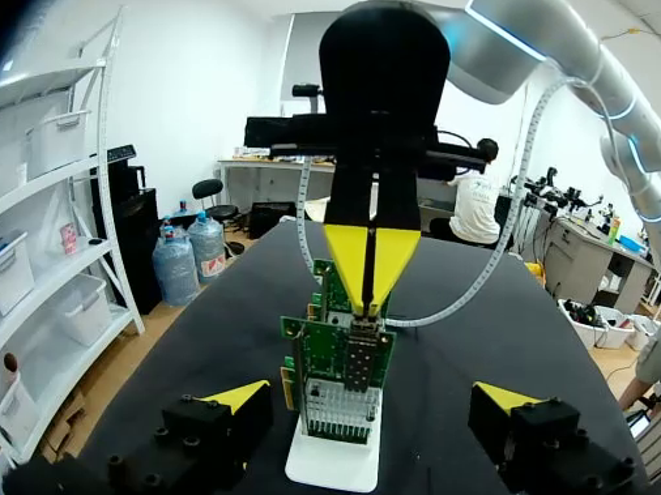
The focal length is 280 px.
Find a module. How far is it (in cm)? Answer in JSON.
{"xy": [333, 374], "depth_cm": 16.6}
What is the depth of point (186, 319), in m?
0.332
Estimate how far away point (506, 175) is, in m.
2.603
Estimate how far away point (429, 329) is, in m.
0.395
